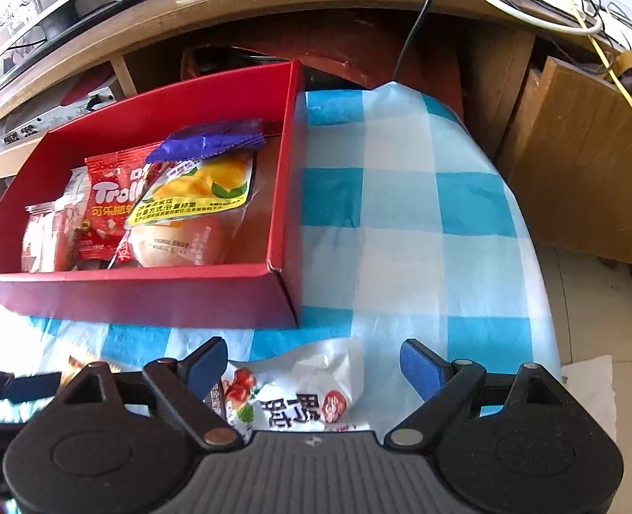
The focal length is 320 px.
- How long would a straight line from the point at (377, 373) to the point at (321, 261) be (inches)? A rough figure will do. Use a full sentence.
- From the point at (377, 373) to the point at (321, 261) it is 3 in.
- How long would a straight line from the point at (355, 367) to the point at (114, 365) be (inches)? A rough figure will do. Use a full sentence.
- From the point at (355, 367) to the point at (114, 365) it is 6 in.
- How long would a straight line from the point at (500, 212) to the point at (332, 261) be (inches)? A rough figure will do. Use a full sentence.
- From the point at (500, 212) to the point at (332, 261) it is 5 in.
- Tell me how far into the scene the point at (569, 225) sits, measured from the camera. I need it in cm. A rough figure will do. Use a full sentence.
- Measured from the camera, the point at (569, 225) is 29 cm away.
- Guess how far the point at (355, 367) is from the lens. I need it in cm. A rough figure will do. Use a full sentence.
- Measured from the camera, the point at (355, 367) is 15 cm away.
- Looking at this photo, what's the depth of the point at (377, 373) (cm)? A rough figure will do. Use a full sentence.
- The camera sees the point at (377, 373) at a depth of 16 cm.
